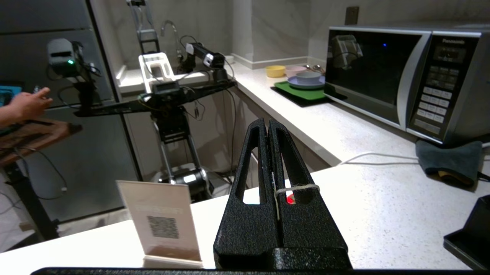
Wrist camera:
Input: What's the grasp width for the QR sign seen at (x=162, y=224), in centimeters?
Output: Best guess: 4.3 centimeters.
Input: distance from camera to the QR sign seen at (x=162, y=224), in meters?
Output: The camera is 0.364 meters from the QR sign seen at (x=162, y=224).
